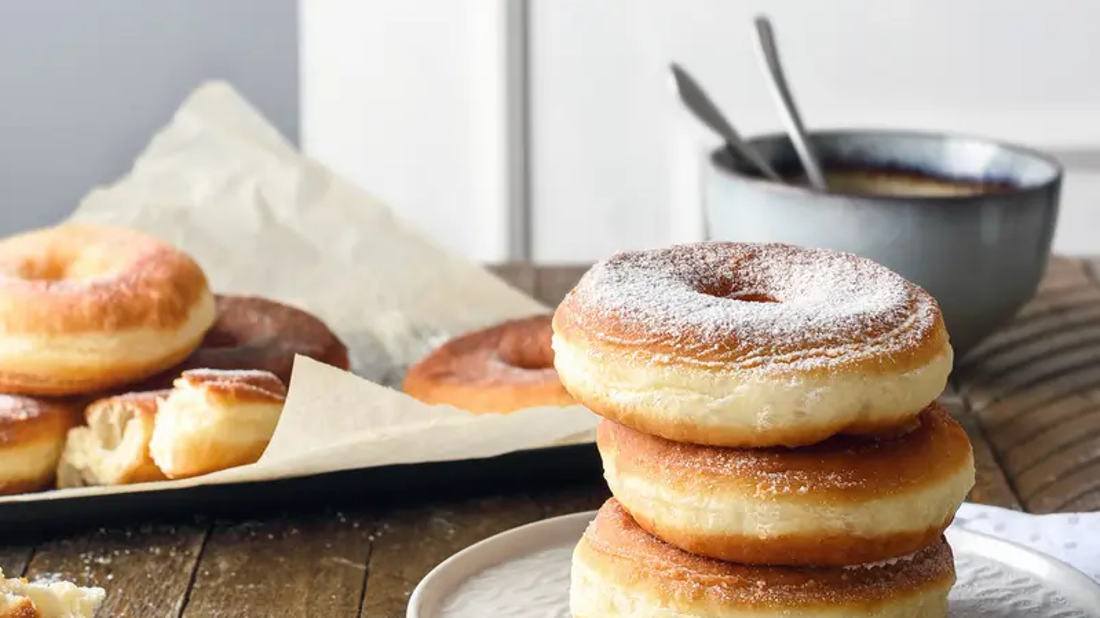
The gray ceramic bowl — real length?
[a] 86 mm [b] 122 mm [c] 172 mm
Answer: [b] 122 mm
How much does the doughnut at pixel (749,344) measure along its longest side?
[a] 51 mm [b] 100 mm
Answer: [b] 100 mm
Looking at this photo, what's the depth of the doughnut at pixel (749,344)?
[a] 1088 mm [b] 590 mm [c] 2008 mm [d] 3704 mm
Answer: [b] 590 mm
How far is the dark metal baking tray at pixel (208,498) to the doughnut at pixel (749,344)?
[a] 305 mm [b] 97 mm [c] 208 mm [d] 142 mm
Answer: [c] 208 mm
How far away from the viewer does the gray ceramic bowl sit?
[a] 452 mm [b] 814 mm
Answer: [b] 814 mm
